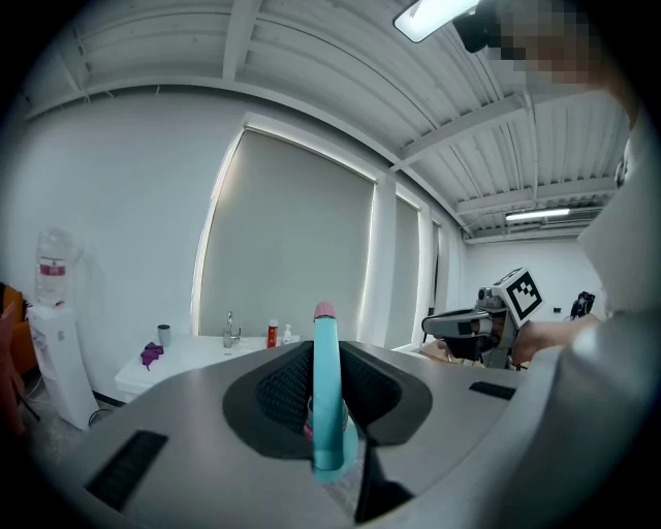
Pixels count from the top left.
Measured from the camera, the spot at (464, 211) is 7.1 feet away.
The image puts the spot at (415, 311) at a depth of 6.7 feet.
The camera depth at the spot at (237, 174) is 3.3 feet.
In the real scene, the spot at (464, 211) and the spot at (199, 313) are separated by 12.3 feet, point to point.
